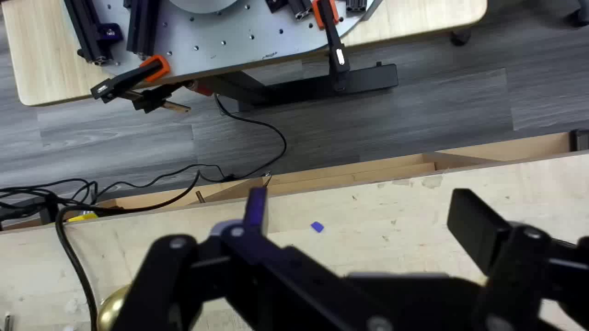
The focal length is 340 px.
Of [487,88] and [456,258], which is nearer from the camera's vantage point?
[456,258]

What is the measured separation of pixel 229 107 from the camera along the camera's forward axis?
1.423 metres

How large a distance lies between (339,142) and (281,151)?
0.801 ft

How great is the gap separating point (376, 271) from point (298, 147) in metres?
1.018

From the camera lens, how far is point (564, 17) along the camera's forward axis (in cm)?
121.7

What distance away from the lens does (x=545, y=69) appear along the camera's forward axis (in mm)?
1240

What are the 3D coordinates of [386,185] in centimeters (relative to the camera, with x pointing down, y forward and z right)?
(2.3, 39.4, 10.5)

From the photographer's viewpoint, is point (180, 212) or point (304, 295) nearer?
point (304, 295)

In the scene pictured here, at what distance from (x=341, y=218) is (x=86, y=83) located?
1.385 feet

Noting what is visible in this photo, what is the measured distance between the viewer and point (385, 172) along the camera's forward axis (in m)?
1.253

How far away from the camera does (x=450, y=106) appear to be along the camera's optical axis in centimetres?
130.0

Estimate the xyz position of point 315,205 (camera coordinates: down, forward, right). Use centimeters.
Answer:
(4.7, 40.7, 2.3)

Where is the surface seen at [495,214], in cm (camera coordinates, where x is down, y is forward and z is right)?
(1.9, 13.2, 7.8)

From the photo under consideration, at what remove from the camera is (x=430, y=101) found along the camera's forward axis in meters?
1.308

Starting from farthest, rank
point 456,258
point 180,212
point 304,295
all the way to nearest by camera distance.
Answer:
point 180,212 > point 456,258 > point 304,295

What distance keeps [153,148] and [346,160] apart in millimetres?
844

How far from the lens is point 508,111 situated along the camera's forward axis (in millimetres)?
1271

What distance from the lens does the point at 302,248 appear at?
41.4 cm

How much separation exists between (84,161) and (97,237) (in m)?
1.293

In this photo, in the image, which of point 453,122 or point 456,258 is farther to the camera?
point 453,122

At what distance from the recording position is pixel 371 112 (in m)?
1.343

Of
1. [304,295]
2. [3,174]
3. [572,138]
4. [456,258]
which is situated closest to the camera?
[304,295]

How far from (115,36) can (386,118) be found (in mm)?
1063
